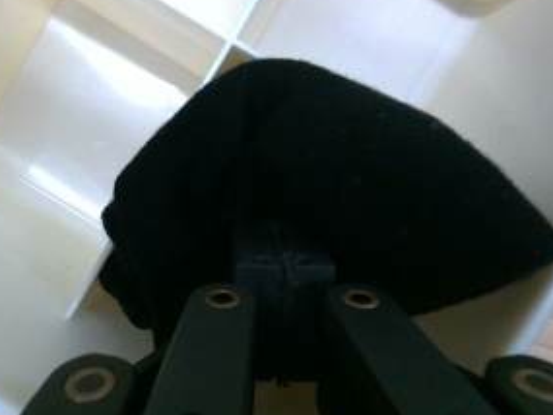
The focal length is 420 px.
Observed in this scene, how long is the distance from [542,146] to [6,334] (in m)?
0.10

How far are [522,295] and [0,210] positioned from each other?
12.2 centimetres

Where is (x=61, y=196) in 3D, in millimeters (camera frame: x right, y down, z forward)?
(-66, -3, 122)

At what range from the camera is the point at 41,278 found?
9.1 centimetres

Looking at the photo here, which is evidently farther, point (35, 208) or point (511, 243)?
point (35, 208)

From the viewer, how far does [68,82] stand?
0.12 m

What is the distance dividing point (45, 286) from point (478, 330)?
3.30 inches

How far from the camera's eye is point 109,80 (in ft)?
0.40

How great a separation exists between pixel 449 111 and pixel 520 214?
0.06 metres

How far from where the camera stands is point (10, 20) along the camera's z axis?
0.10 meters

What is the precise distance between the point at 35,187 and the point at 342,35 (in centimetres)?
10.4

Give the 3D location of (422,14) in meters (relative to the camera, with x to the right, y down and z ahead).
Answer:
(0.044, -0.059, 0.133)

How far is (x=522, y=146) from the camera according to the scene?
0.08m

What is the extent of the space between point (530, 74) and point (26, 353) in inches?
4.42

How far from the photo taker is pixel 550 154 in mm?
77

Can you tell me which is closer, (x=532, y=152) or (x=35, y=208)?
(x=532, y=152)

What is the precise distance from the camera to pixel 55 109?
12.0cm

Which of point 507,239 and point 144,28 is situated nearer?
point 507,239

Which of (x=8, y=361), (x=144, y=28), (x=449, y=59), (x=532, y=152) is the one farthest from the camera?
(x=449, y=59)

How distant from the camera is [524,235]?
0.07 meters

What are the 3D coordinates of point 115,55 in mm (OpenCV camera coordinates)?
(-48, -46, 121)

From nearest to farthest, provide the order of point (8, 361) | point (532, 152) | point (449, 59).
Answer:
1. point (8, 361)
2. point (532, 152)
3. point (449, 59)

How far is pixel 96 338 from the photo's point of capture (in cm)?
7.7
